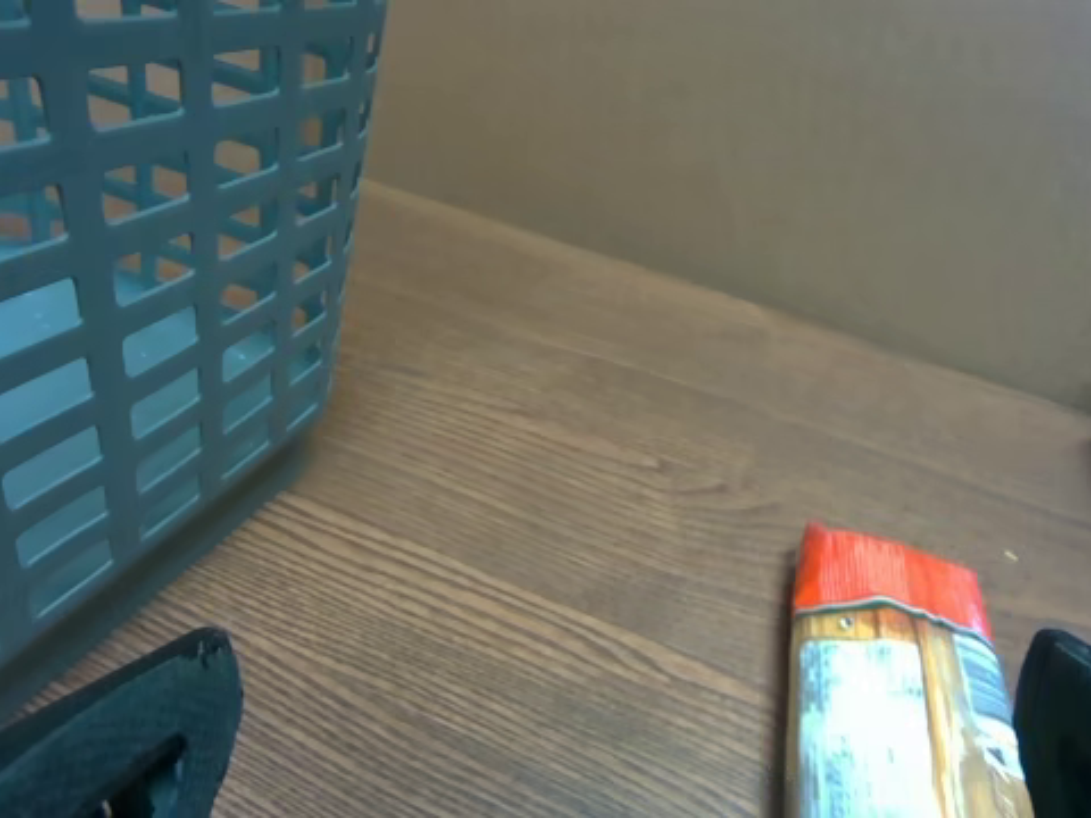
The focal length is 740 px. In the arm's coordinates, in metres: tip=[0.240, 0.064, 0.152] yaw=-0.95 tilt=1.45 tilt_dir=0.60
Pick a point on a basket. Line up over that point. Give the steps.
Basket: at (126, 137)
Spot straight below the gripper: below the image
Gap right in the image ≈ -0.121 m
Gap up in the image ≈ 0.117 m
Image right, in the arm's axes = (cos(yaw), sin(yaw)) = (cos(-0.95), sin(-0.95)) = (0.582, -0.813)
Image up, in the arm's axes = (-sin(yaw), cos(yaw)) = (0.813, 0.582)
Move = gap right × image right + gap up × image up = -0.121 × (0.582, -0.813) + 0.117 × (0.813, 0.582) = (0.025, 0.166) m
Goal = tip + move = (0.240, 0.064) + (0.025, 0.166) = (0.265, 0.230) m
Length of the move = √(0.025² + 0.166²) = 0.168 m
Already lined up (within 0.02 m)? 0.168 ≥ 0.02, so no
